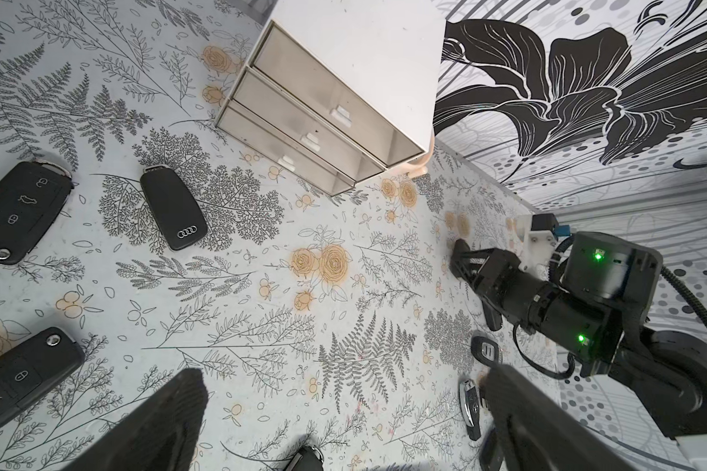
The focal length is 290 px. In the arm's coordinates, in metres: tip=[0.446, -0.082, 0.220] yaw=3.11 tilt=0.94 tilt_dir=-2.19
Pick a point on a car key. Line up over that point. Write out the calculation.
Car key: at (12, 382)
Spot straight below the gripper: (197, 328)
Error right in the picture ≈ -0.104 m
Error up in the picture ≈ -0.022 m
Picture right, in the arm's axes = (cos(yaw), sin(yaw)) = (cos(3.11), sin(3.11)) = (-1.000, 0.032)
Picture up, in the arm's axes = (-sin(yaw), cos(yaw)) = (-0.032, -1.000)
Move = error right × picture right + error up × picture up = -0.104 × (-1.000, 0.032) + (-0.022) × (-0.032, -1.000) = (0.105, 0.019) m
Goal = tip + move = (0.446, -0.082) + (0.105, 0.019) = (0.551, -0.063) m
Length of the move = √(0.105² + 0.019²) = 0.107 m
Lined up before the move (within 0.02 m)? 0.107 ≥ 0.02, so no
